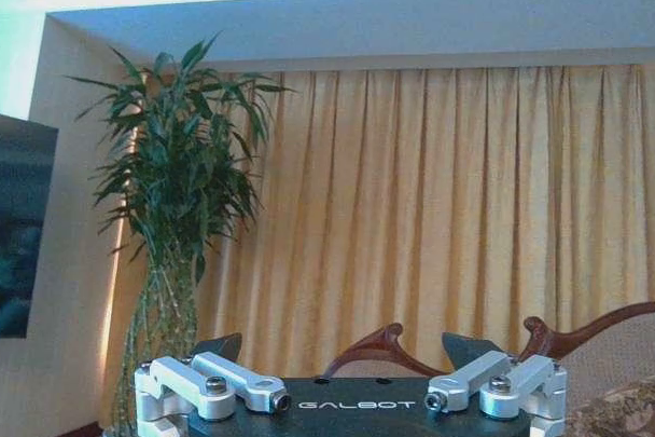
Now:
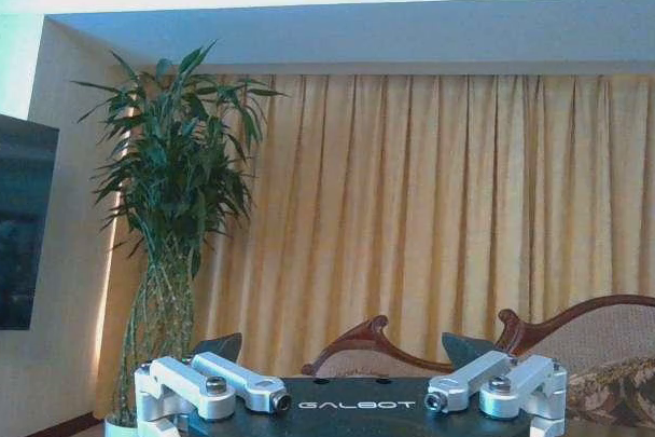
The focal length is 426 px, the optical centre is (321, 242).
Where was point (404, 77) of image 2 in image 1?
[418, 71]
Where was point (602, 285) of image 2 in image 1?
[638, 291]
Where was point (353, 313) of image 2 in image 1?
[367, 321]
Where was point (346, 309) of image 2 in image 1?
[359, 316]
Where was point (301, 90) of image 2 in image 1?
[310, 86]
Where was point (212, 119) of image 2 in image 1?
[216, 116]
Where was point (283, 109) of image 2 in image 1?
[292, 106]
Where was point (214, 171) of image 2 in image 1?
[218, 170]
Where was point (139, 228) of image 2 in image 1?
[140, 231]
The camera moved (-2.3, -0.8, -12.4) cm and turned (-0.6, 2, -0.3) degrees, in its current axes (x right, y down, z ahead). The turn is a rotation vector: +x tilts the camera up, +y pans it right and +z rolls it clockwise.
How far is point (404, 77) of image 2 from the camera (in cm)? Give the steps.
In image 1: (418, 71)
Lens distortion: small
Without the rotation = (418, 71) rotated by (0.6, -2, 0.3) degrees = (404, 68)
Disparity in y = 68 - 77 = -9 px, too small to triangulate
Depth by eye ≈ 262.9 cm
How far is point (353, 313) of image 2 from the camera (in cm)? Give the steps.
In image 1: (367, 321)
Lens distortion: small
Without the rotation = (367, 321) rotated by (0.6, -2, 0.3) degrees = (352, 316)
Disparity in y = 316 - 313 = 3 px, too small to triangulate
Depth by eye ≈ 249.6 cm
